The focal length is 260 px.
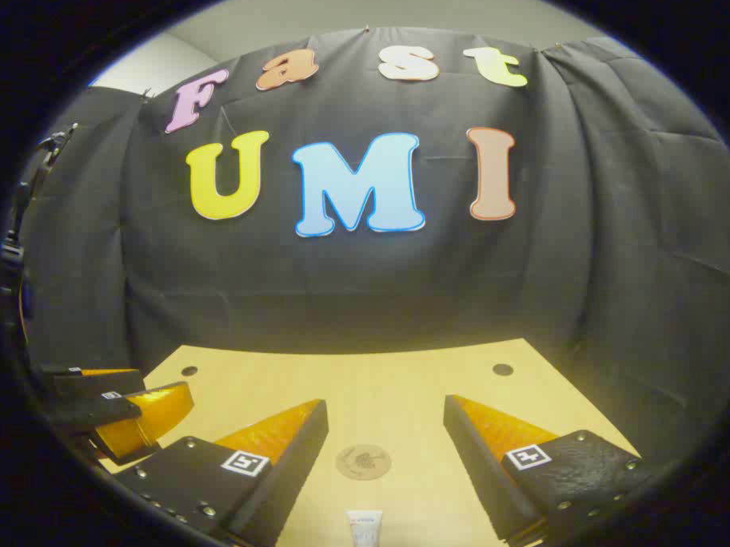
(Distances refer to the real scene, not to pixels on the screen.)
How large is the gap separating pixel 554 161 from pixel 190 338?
1.401m

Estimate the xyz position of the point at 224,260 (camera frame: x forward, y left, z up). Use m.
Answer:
(0.688, 0.424, 0.047)

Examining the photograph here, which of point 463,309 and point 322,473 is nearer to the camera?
point 322,473

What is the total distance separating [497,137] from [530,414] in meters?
0.832

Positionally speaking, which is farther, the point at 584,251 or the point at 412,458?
the point at 584,251

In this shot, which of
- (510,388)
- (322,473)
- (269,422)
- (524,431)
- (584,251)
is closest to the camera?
(524,431)

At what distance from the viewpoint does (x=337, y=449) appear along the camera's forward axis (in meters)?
0.351

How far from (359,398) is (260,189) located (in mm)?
658

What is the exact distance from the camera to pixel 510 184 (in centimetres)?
63.5

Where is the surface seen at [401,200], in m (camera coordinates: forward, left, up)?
(0.647, -0.095, 0.219)

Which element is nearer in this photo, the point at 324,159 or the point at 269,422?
the point at 269,422

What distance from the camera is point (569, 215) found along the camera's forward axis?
23.45 inches

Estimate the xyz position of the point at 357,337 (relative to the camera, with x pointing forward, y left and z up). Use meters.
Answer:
(0.745, 0.023, -0.217)

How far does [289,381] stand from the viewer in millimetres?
577

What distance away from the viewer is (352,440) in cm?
37.5

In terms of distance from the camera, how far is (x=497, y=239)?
2.226 feet

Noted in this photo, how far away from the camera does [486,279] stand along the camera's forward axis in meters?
0.706

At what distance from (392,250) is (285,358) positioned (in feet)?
1.542

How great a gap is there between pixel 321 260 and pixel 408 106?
56.8 cm

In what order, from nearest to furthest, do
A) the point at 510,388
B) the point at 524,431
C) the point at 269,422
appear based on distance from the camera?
the point at 524,431 < the point at 269,422 < the point at 510,388

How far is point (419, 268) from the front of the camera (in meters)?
0.694

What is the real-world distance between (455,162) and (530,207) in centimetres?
28.6

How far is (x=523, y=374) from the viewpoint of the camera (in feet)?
1.656
